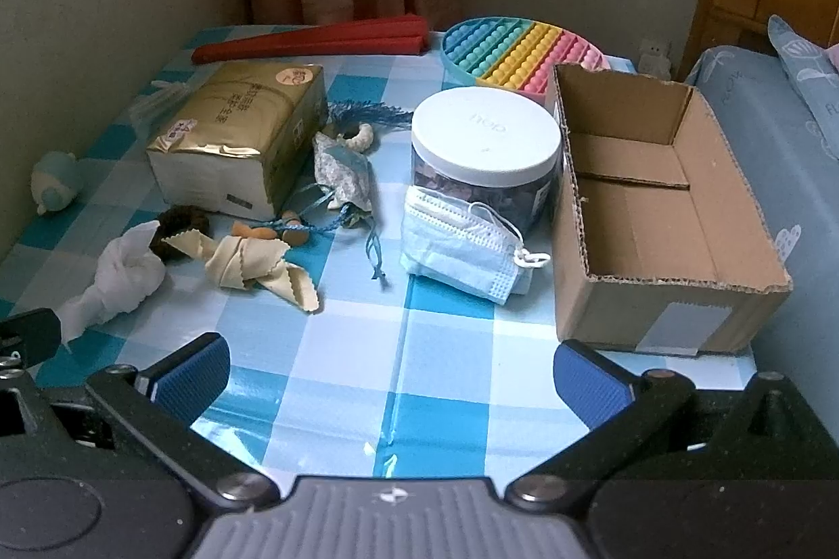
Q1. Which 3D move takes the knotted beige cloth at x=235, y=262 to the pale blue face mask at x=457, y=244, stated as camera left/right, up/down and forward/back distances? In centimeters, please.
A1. 13.2 centimetres right / 1.2 centimetres up / 0.7 centimetres back

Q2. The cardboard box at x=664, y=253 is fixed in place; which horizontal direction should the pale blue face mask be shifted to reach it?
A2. Right

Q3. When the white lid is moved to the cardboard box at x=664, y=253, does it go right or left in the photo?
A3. Right

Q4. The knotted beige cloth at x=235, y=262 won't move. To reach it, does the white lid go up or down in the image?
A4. Down

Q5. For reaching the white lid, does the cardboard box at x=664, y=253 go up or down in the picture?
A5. Up

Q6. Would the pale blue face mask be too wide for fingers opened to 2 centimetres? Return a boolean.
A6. True

